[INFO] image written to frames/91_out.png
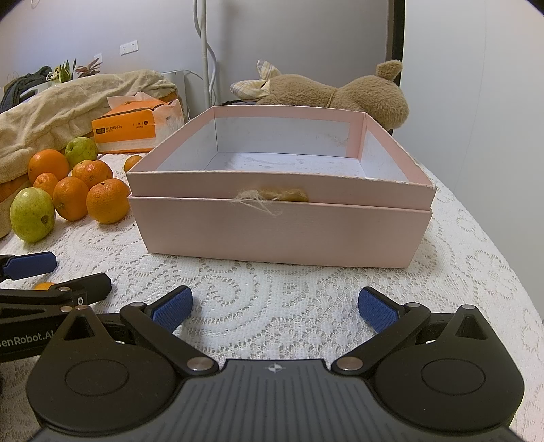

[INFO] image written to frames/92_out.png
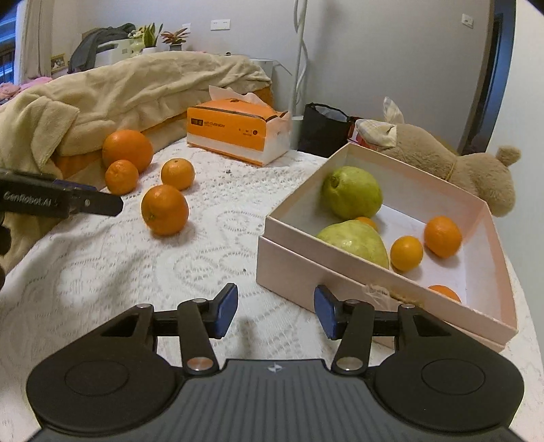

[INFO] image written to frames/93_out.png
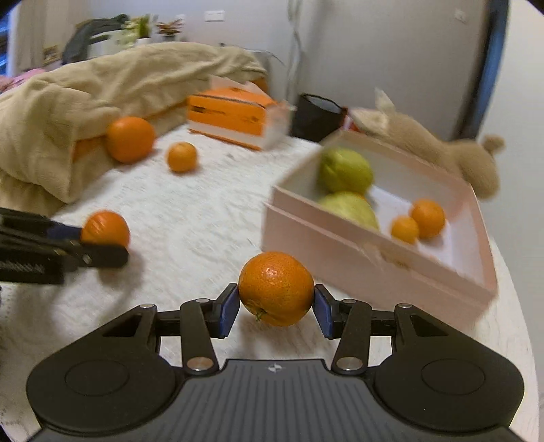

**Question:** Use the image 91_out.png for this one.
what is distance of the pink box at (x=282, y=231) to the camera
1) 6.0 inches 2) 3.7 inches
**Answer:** 1) 6.0 inches

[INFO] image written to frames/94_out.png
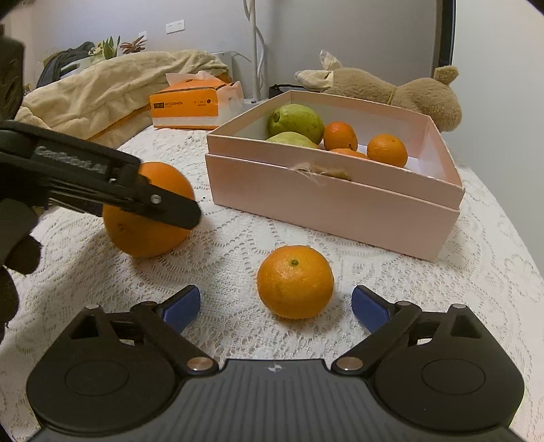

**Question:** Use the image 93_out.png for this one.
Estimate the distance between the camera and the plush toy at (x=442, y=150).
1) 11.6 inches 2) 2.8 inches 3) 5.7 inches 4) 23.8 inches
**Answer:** 1) 11.6 inches

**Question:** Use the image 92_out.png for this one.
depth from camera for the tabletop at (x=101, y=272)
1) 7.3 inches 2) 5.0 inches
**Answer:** 1) 7.3 inches

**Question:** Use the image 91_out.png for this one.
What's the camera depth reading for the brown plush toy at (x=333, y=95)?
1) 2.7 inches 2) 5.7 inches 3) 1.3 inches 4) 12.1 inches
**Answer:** 4) 12.1 inches

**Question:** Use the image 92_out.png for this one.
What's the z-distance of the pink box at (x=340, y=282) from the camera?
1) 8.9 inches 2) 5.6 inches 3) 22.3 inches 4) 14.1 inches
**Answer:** 2) 5.6 inches

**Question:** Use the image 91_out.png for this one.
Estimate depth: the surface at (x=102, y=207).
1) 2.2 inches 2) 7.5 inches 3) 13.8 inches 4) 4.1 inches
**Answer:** 2) 7.5 inches

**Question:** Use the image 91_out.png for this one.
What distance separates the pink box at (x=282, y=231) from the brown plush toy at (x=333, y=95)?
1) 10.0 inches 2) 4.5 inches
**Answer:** 1) 10.0 inches

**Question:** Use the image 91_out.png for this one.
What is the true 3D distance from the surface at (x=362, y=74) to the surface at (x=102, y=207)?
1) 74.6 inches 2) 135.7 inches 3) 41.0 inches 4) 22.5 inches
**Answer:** 1) 74.6 inches

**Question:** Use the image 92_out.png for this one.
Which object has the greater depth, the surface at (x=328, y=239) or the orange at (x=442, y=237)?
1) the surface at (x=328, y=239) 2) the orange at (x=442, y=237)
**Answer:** 2) the orange at (x=442, y=237)

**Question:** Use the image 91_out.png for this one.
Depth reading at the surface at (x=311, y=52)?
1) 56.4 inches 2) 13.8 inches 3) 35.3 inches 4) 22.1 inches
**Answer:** 1) 56.4 inches

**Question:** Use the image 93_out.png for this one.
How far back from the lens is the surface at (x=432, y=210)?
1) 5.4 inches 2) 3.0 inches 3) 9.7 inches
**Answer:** 3) 9.7 inches

